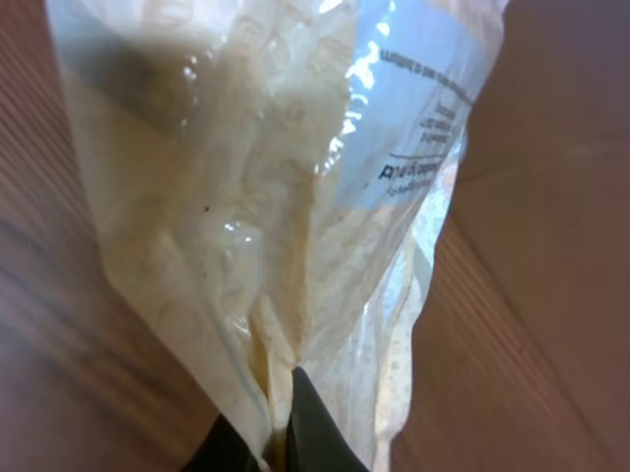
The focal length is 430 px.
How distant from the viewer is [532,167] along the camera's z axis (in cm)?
31.8

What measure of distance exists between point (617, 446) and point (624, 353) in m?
0.14

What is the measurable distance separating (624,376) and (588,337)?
44mm

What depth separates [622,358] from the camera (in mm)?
370

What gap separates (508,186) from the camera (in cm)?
33.6

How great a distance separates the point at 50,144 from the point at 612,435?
538 millimetres

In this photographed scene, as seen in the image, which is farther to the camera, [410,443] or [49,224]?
[410,443]

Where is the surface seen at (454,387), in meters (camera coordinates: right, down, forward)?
(0.110, 0.120, 0.349)

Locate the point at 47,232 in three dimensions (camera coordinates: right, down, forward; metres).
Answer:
(-0.145, -0.002, 0.218)

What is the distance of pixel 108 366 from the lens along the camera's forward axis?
0.23 metres

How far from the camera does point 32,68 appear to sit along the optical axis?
0.730 feet

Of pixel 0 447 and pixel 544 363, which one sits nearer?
pixel 0 447

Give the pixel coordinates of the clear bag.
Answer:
[278,197]

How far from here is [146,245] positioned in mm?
237

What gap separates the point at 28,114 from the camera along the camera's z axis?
0.22 metres

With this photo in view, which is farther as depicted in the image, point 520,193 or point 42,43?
point 520,193

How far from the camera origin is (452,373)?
13.73 inches

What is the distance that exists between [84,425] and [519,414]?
343 millimetres
